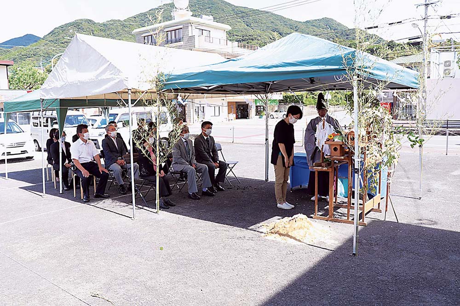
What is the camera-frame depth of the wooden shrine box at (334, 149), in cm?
600.8
